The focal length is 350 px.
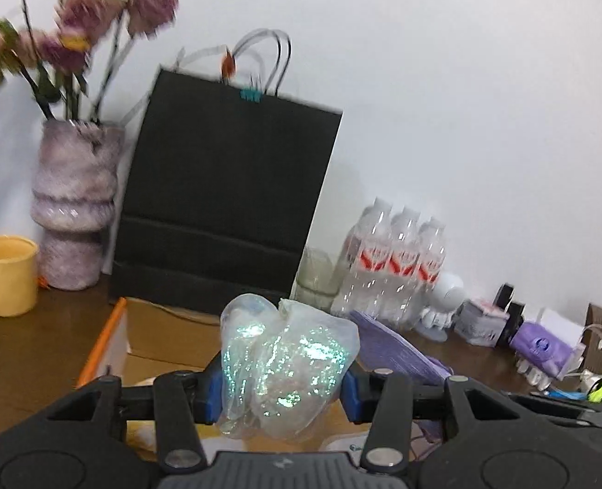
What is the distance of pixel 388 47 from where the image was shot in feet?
1.733

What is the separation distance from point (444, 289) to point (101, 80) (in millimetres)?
719

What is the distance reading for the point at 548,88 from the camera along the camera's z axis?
62.2cm

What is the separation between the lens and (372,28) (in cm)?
51.1

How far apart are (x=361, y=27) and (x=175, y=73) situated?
33.2 centimetres

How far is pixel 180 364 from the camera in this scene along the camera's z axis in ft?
1.160

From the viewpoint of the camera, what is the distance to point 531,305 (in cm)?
80.7

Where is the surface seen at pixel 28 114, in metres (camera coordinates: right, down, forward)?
(-0.454, -0.233, 0.419)

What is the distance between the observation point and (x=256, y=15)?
1.529 feet

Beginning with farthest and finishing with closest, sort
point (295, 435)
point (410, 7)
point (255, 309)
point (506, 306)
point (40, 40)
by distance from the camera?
point (506, 306) > point (410, 7) > point (40, 40) > point (255, 309) > point (295, 435)

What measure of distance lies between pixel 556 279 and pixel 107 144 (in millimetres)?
1111

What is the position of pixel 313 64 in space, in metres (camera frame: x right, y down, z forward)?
(0.023, -0.298, 0.514)

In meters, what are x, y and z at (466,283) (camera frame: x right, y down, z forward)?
(0.381, 0.082, 0.724)

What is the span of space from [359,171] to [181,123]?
0.314 m

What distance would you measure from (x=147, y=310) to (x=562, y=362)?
715mm

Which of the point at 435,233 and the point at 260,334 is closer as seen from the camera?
the point at 260,334

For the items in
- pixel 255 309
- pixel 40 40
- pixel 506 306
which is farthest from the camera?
pixel 506 306

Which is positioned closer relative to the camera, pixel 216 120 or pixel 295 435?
pixel 295 435

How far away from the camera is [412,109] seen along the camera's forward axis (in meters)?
0.574

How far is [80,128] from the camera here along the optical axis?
34.9 cm

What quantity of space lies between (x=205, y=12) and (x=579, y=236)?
3.568 feet

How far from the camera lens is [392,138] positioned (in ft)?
1.914

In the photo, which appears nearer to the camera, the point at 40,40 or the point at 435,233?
the point at 40,40
